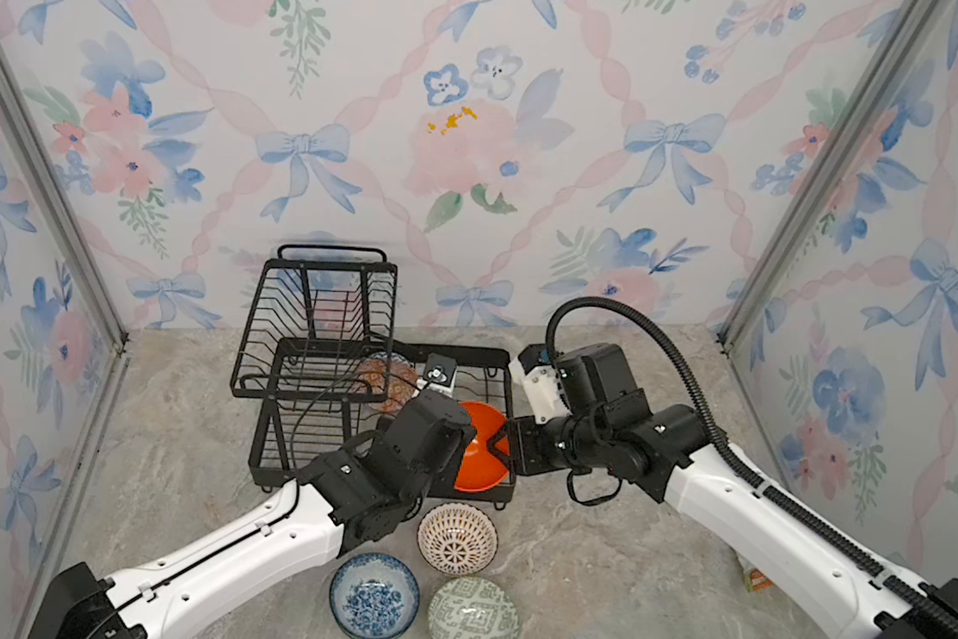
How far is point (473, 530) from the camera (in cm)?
94.5
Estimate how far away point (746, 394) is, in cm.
120.6
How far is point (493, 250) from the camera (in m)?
1.128
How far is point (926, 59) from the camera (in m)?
0.828
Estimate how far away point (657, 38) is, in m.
0.863
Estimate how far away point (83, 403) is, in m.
1.167
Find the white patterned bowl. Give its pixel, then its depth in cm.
(453, 538), 94.8 cm
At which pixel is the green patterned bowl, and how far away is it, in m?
(473, 621), 0.873 m
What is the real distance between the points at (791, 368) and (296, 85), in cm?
92.6
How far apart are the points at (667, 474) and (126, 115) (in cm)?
87.2
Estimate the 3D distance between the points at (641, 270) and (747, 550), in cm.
75.7
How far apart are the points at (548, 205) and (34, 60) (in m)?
0.784
